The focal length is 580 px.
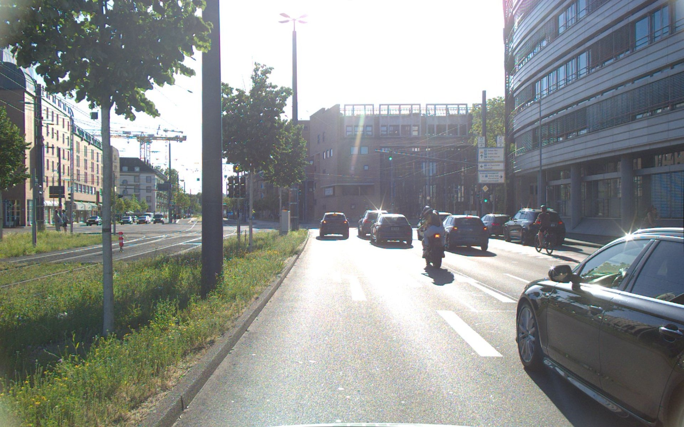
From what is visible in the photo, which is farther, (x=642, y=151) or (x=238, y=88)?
(x=642, y=151)

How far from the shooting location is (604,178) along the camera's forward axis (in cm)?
3389

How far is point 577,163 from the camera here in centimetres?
3631

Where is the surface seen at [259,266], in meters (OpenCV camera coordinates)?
(-1.99, 1.22, 12.97)

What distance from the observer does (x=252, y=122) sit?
16793mm

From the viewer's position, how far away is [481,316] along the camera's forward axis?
8.75m

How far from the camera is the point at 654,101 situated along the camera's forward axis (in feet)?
89.4

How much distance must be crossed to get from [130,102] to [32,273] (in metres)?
12.6

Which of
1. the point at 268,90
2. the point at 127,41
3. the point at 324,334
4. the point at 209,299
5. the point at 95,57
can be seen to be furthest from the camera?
the point at 268,90

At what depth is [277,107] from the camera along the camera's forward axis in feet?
55.4

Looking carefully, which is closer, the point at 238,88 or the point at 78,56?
the point at 78,56

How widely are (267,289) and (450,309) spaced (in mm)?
3326

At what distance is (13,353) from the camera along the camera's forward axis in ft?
18.8

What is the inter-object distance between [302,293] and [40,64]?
6225mm

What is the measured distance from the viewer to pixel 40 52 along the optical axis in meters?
5.75

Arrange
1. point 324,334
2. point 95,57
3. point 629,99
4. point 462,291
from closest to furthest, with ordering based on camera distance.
point 95,57 < point 324,334 < point 462,291 < point 629,99

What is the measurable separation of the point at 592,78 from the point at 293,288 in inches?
1082

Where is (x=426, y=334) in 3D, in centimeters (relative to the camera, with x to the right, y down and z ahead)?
(100, 151, 730)

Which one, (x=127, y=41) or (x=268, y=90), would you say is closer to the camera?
(x=127, y=41)

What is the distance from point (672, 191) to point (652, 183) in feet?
5.05

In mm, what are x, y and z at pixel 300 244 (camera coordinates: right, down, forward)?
(-1952, 1385, 23831)

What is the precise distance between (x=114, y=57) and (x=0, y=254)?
19.1m

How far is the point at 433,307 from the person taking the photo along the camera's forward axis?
9.40 m
